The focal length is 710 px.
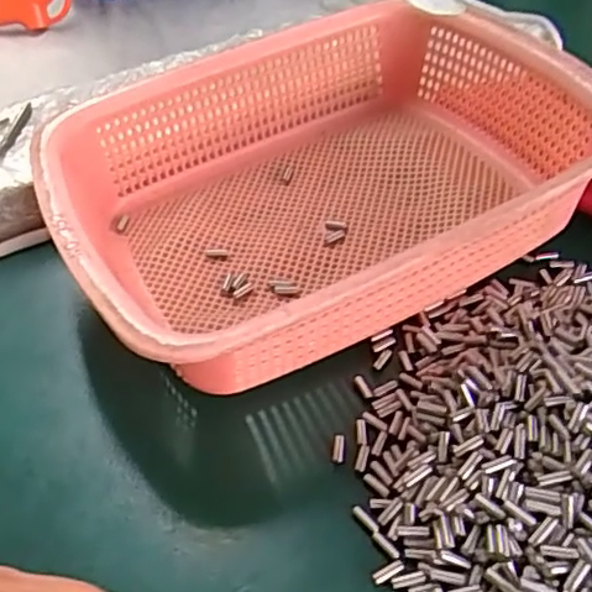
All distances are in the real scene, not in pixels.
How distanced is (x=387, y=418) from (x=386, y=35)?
0.277 metres

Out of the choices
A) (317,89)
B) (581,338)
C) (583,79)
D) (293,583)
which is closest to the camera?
(293,583)

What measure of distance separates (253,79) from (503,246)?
19.7 cm

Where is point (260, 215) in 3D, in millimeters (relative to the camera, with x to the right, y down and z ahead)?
(-23, -51, 451)

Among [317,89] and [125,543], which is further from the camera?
[317,89]

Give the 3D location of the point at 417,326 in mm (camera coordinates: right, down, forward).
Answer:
(63, 16, 375)

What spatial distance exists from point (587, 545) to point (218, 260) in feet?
0.793

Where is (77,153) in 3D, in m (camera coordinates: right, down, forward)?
(-0.129, -0.084, 0.410)

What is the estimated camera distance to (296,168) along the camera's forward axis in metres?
0.476

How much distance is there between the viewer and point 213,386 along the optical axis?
34.3 cm

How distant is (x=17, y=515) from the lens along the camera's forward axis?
32.1 centimetres

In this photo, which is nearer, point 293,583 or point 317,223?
point 293,583

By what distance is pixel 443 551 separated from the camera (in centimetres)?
29.3

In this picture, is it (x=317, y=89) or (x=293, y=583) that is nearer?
(x=293, y=583)

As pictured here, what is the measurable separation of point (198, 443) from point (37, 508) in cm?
8.0

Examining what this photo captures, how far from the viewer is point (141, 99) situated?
1.400 feet

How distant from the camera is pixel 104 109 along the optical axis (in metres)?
0.418

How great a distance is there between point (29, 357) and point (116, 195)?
12.1cm

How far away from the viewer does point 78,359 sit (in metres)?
0.381

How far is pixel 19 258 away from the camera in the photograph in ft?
1.435

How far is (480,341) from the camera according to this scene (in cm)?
35.9

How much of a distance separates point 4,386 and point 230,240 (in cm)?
15.5

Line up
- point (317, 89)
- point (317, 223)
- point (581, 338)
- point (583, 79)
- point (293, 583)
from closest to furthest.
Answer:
point (293, 583) → point (581, 338) → point (583, 79) → point (317, 223) → point (317, 89)
